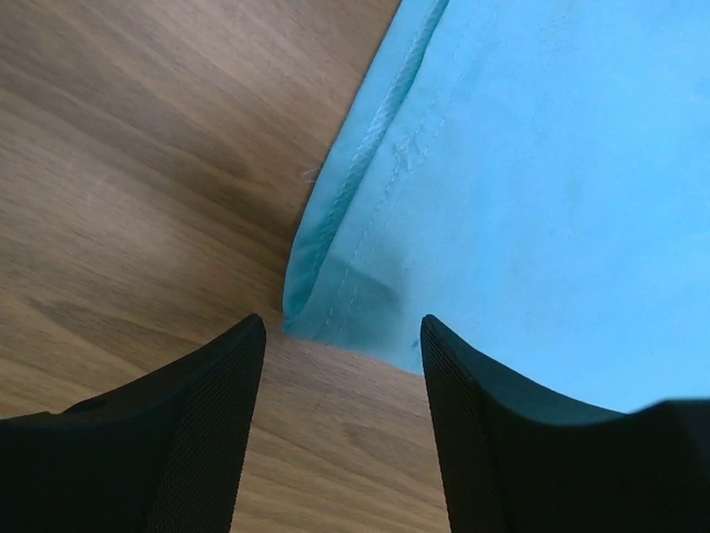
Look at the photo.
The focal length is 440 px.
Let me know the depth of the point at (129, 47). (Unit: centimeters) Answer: Somewhere near 12.1 cm.
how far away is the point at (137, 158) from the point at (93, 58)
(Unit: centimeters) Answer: Best guess: 2.8 cm.
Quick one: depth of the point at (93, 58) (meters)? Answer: The point at (93, 58) sits about 0.120 m away.
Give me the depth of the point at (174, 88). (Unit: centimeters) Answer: Roughly 12.7 cm from the viewpoint.
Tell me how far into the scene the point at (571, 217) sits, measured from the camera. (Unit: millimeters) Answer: Its depth is about 171 mm.
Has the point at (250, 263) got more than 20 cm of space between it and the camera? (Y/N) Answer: N
